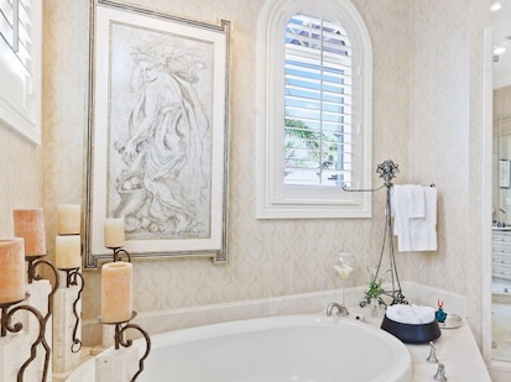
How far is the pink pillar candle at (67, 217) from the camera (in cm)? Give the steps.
Edges: (69, 203), (69, 235)
True span ≈ 14.5 cm
Span in pixels = 235 - 203 = 32 px
Focal length ≈ 370 px
Distance from the camera = focal length × true span / span in pixels = 370 × 14.5 / 32 = 167.7 cm
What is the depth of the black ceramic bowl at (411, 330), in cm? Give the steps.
Edges: (381, 328), (441, 334)
True span ≈ 32.6 cm
Span in pixels = √((441 - 381)² + (334 - 328)²) = 60 px
Distance from the camera = focal length × true span / span in pixels = 370 × 32.6 / 60 = 201.0 cm
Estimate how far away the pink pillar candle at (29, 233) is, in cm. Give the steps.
Edges: (28, 208), (31, 258)
True span ≈ 14.5 cm
Span in pixels = √((31 - 28)² + (258 - 208)²) = 50 px
Distance from the camera = focal length × true span / span in pixels = 370 × 14.5 / 50 = 107.3 cm
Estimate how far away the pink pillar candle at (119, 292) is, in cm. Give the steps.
Edges: (117, 261), (116, 323)
True span ≈ 15.2 cm
Span in pixels = √((117 - 116)² + (323 - 261)²) = 62 px
Distance from the camera = focal length × true span / span in pixels = 370 × 15.2 / 62 = 90.7 cm
